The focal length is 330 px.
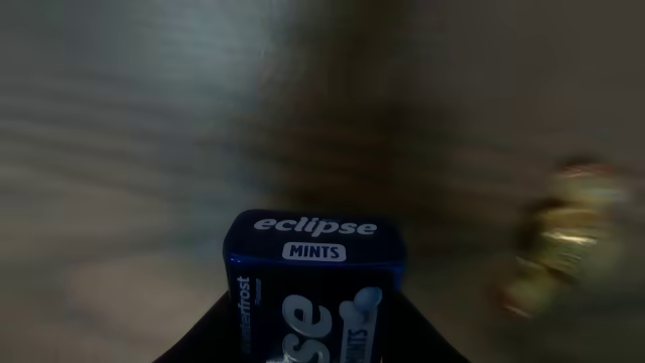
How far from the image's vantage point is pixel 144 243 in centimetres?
11.8

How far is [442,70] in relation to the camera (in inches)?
3.78

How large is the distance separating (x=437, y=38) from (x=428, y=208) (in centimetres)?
5.3

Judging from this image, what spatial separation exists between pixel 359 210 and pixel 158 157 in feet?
0.223

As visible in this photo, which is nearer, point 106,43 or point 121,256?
point 106,43

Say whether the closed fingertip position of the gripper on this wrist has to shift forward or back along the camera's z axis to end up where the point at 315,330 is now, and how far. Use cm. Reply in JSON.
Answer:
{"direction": "back", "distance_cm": 2.9}

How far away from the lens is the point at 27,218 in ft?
0.374

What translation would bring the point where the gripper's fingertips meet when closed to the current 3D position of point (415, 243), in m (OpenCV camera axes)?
(0.033, -0.010, 0.018)

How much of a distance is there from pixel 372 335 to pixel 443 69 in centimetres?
7.5

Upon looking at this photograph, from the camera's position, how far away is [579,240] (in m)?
0.111

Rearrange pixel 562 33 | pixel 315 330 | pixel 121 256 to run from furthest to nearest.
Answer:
pixel 121 256 → pixel 562 33 → pixel 315 330

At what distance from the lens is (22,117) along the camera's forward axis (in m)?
0.101

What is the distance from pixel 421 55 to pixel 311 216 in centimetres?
5.7

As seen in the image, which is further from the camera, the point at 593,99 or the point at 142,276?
the point at 142,276

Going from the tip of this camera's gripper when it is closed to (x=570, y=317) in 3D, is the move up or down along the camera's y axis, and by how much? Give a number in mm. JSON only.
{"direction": "down", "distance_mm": 21}

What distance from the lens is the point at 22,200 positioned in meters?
0.112

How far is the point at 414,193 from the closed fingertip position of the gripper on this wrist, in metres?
0.043

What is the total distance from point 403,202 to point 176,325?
0.102 metres

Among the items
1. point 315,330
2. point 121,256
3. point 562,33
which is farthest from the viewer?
point 121,256

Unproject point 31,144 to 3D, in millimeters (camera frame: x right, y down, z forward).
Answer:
(-92, -13, 104)

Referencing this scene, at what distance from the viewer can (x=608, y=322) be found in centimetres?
12.9

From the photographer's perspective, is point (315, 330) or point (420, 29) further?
point (420, 29)

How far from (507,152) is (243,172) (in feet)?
0.280

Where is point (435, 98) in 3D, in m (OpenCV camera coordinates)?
(0.035, -0.026, 0.099)

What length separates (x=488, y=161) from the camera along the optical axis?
0.107 m

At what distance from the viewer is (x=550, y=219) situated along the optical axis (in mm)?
111

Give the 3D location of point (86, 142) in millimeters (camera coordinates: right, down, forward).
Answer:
(-75, -13, 104)
